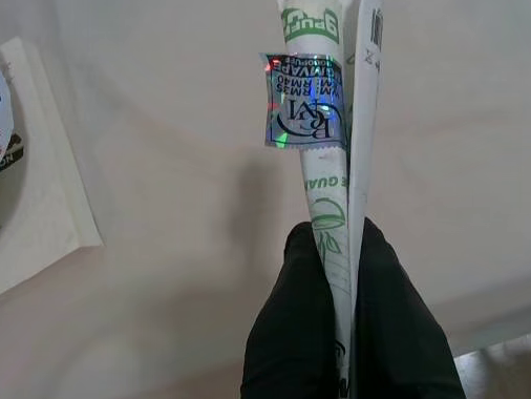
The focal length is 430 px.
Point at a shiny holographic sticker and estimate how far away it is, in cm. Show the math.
Location: (305, 99)
Opposite edges: (269, 102), (343, 100)
Apparent size = sqrt((343 - 269)**2 + (102 - 100)**2) = 74 px
Actual size ~ 1.4 cm
Distance = focal length * actual size / apparent size = 430 * 1.4 / 74 = 8.1 cm
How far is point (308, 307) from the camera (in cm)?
6.6
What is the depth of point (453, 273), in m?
0.236
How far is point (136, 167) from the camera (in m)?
0.286
